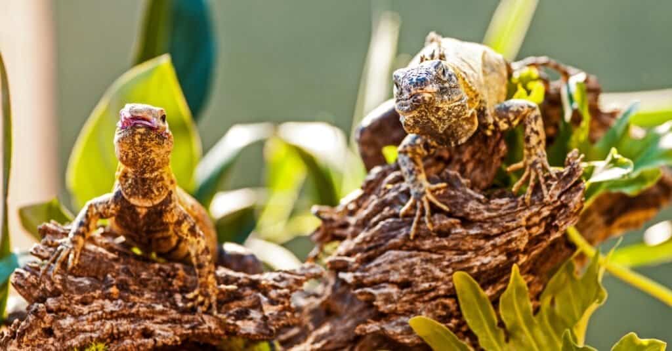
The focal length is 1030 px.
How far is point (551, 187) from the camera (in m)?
0.388
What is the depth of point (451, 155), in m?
0.424
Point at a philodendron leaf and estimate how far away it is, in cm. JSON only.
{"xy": [518, 309], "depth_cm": 38.5}
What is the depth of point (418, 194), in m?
0.401
